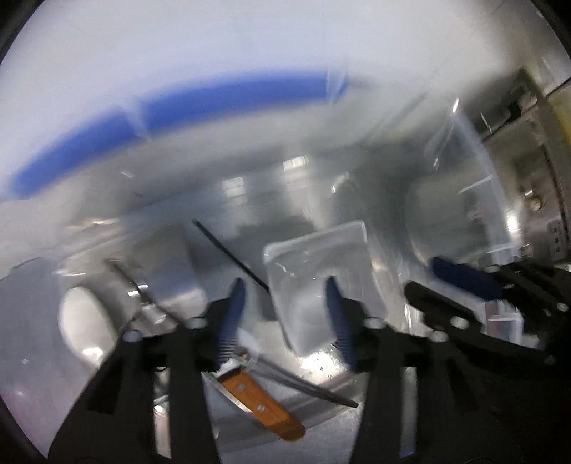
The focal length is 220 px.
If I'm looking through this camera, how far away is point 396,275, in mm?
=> about 238 millimetres
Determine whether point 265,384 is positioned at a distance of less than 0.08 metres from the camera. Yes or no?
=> no
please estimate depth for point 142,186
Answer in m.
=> about 0.159 metres
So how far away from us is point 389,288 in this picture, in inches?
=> about 9.2 inches
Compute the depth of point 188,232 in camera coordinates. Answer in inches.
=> about 7.8 inches
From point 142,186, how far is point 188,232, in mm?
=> about 65 millimetres
